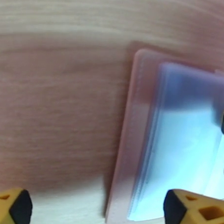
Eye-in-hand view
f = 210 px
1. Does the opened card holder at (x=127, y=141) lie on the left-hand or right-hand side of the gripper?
Confirmed: right.
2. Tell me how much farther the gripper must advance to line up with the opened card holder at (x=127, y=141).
29 millimetres from the fingertips.
